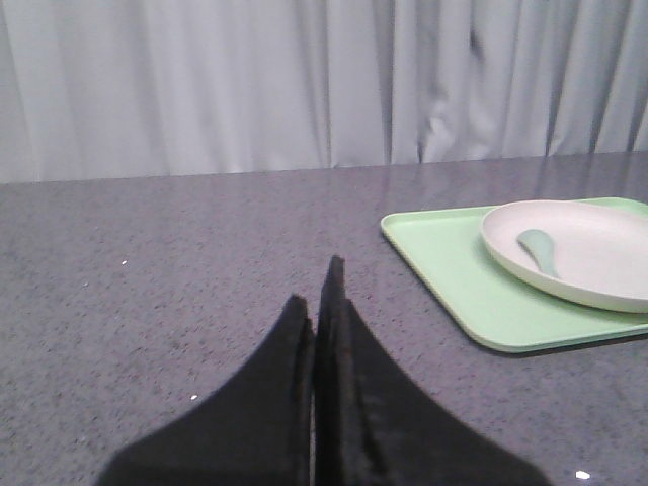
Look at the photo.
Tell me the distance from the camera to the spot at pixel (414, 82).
Close to 32.0 inches.
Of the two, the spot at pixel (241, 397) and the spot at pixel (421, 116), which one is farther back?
The spot at pixel (421, 116) is further.
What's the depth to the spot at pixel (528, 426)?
It's 13.0 inches away.
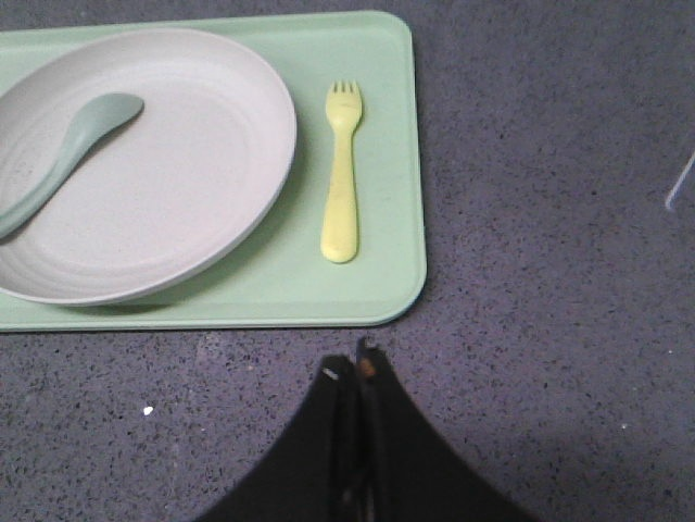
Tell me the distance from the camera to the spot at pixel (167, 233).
Close to 13.3 inches.
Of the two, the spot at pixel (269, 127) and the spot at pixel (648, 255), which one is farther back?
The spot at pixel (269, 127) is further.
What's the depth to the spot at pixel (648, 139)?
It's 13.9 inches away.
